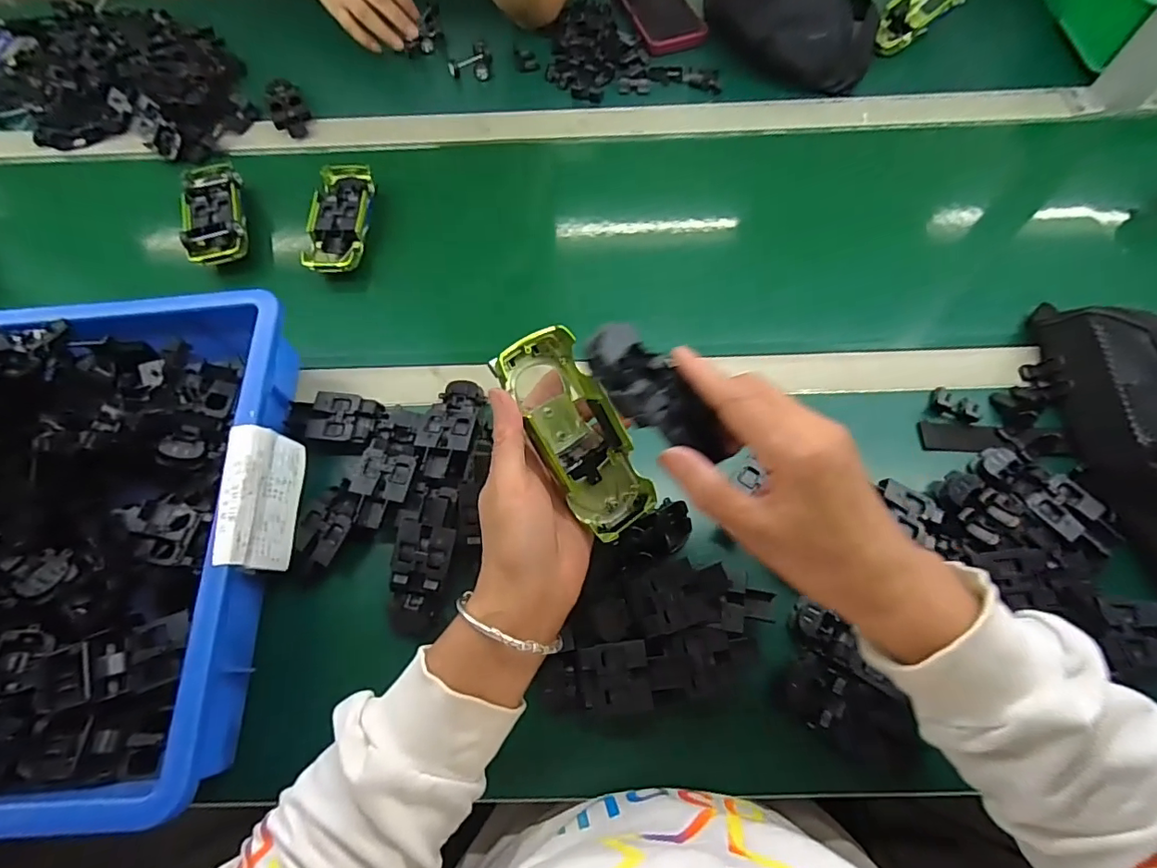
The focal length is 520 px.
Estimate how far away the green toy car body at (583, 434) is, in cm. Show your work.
Edge pixels: (524, 336), (631, 525)
Actual size ≈ 13.8 cm
Apparent size = √((631 − 524)² + (525 − 336)²) = 217 px
Depth = focal length × actual size / apparent size = 520 × 13.8 / 217 = 33.1 cm
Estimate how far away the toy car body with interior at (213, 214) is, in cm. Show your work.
Edge pixels: (213, 163), (213, 266)
Actual size ≈ 10.9 cm
Apparent size = 266 − 163 = 103 px
Depth = focal length × actual size / apparent size = 520 × 10.9 / 103 = 55.0 cm
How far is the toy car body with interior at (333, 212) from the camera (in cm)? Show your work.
Edge pixels: (349, 164), (328, 274)
Actual size ≈ 11.8 cm
Apparent size = √((349 − 328)² + (274 − 164)²) = 112 px
Depth = focal length × actual size / apparent size = 520 × 11.8 / 112 = 54.8 cm
